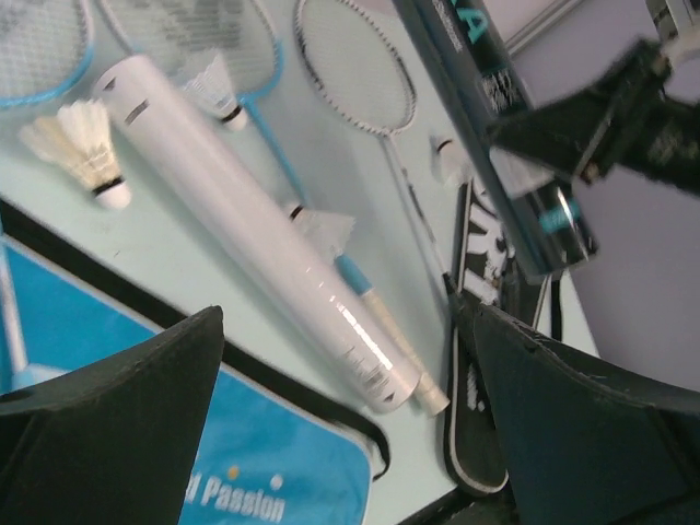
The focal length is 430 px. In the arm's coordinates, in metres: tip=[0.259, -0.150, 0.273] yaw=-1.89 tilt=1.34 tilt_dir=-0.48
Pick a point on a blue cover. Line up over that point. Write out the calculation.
Blue cover: pixel (270, 465)
Going straight down, the gripper lands at: (171, 394)
Offset right in the image: about 0.088 m
Offset up in the image: about -0.055 m
Image right, in the arm's axes = (cos(yaw), sin(yaw)) = (cos(-1.89), sin(-1.89)) = (-0.314, -0.949)
Image up, in the arm's axes = (-sin(yaw), cos(yaw)) = (0.949, -0.314)
Move = offset right * image right + offset up * image up = 0.088 * (-0.314, -0.949) + (-0.055) * (0.949, -0.314) = (-0.080, -0.066) m
Target = tip + move = (0.259, -0.150) + (-0.080, -0.066) = (0.179, -0.216) m
Distance to move = sqrt((-0.080)^2 + (-0.066)^2) = 0.104 m
Lined up already (within 0.02 m)? 0.104 >= 0.02, so no
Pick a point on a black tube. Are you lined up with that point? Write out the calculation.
Black tube: pixel (457, 43)
Going straight down, the gripper lands at: (171, 394)
Offset right in the image: about 0.122 m
Offset up in the image: about 0.251 m
Image right, in the arm's axes = (cos(yaw), sin(yaw)) = (cos(-1.89), sin(-1.89)) = (-0.314, -0.949)
Image up, in the arm's axes = (-sin(yaw), cos(yaw)) = (0.949, -0.314)
Move = offset right * image right + offset up * image up = 0.122 * (-0.314, -0.949) + 0.251 * (0.949, -0.314) = (0.200, -0.195) m
Target = tip + move = (0.259, -0.150) + (0.200, -0.195) = (0.459, -0.345) m
Distance to move = sqrt(0.200^2 + (-0.195)^2) = 0.279 m
Lined up (within 0.02 m)? 0.279 >= 0.02, so no
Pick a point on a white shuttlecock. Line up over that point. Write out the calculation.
White shuttlecock: pixel (71, 139)
Going straight down, the gripper lands at: (171, 394)
Offset right in the image: about -0.113 m
Offset up in the image: about 0.173 m
Image right, in the arm's axes = (cos(yaw), sin(yaw)) = (cos(-1.89), sin(-1.89)) = (-0.314, -0.949)
Image up, in the arm's axes = (-sin(yaw), cos(yaw)) = (0.949, -0.314)
Move = offset right * image right + offset up * image up = -0.113 * (-0.314, -0.949) + 0.173 * (0.949, -0.314) = (0.200, 0.053) m
Target = tip + move = (0.259, -0.150) + (0.200, 0.053) = (0.459, -0.097) m
Distance to move = sqrt(0.200^2 + 0.053^2) = 0.207 m
Lined up already (within 0.02 m)? 0.207 >= 0.02, so no
